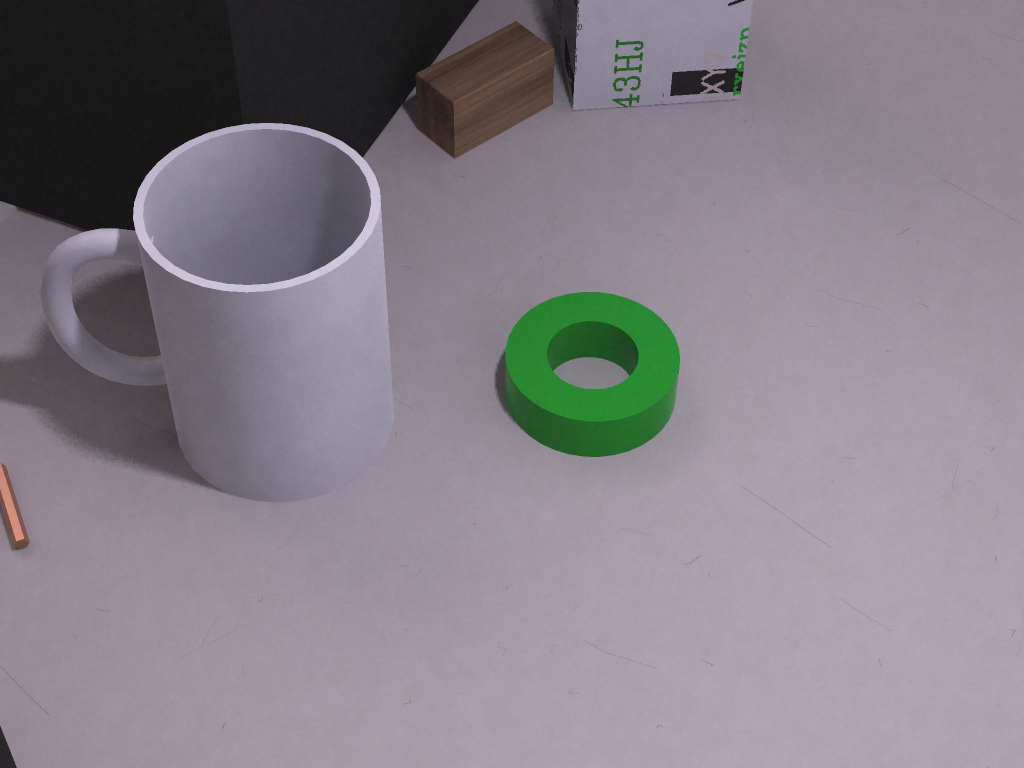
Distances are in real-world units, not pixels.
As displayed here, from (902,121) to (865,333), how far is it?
123 millimetres

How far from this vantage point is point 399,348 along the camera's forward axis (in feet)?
2.142

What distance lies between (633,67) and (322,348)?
0.763 feet

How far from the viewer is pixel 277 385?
56.2cm

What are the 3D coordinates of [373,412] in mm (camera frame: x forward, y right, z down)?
(601, -46, 10)

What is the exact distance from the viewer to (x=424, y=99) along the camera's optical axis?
0.715 m

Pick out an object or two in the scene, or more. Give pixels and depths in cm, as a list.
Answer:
- block [485,89]: 70.7 cm
- mug [258,351]: 54.9 cm

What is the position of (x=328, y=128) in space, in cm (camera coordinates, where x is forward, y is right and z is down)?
(67.7, -6.9, -9.6)

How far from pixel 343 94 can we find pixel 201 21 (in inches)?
4.14

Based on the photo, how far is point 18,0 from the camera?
0.611 metres

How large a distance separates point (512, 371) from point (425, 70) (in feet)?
0.506

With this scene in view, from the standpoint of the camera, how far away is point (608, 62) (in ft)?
2.373

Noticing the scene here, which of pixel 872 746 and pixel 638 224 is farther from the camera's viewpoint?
pixel 638 224

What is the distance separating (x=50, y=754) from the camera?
1.780 feet

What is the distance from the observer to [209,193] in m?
0.590

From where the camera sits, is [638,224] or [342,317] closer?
[342,317]

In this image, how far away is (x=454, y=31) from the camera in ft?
2.524

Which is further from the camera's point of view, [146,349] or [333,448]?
[146,349]
